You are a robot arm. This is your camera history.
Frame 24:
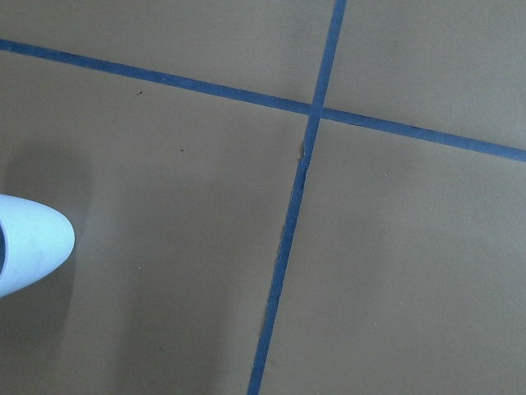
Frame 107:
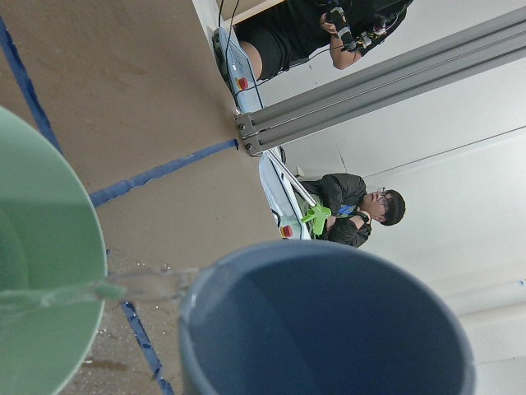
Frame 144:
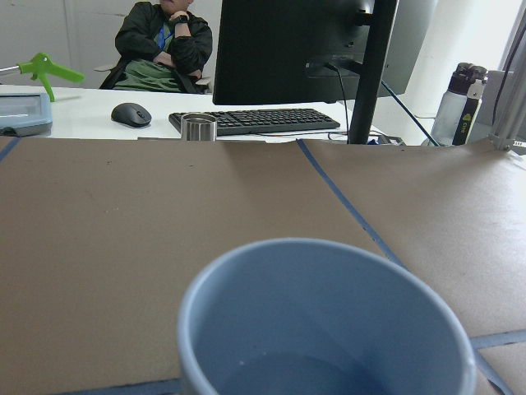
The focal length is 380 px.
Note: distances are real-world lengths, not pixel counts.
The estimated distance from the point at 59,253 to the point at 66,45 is 2.249 m.
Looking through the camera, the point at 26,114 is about 0.805 m away.
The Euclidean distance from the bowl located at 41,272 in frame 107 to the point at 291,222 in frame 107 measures 0.881 m.
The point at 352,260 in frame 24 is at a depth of 0.338 m.
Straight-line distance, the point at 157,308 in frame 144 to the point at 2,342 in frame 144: 0.095 m.
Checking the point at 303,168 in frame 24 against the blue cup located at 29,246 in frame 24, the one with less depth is the blue cup located at 29,246 in frame 24.
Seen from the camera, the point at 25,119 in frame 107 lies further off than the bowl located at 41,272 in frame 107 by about 0.043 m.
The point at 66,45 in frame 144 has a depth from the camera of 2.146 m.
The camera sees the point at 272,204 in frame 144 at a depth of 0.432 m.
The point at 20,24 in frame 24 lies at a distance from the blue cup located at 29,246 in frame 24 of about 0.224 m.
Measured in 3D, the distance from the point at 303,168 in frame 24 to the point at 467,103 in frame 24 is 0.159 m.
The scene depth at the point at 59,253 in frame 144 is 0.315 m.
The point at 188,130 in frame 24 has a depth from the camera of 0.345 m.
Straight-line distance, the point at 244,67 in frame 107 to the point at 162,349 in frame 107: 0.957 m.
